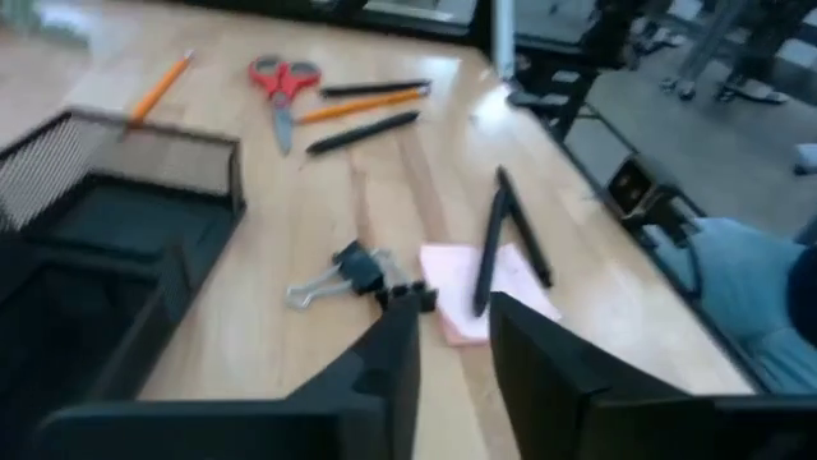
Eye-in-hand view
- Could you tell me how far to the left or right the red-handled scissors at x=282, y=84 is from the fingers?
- 14.0 centimetres left
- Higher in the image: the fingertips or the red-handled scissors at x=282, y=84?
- The red-handled scissors at x=282, y=84
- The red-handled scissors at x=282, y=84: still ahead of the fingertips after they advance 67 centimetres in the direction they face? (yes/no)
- No
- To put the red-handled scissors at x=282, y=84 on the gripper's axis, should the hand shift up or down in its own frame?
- Up
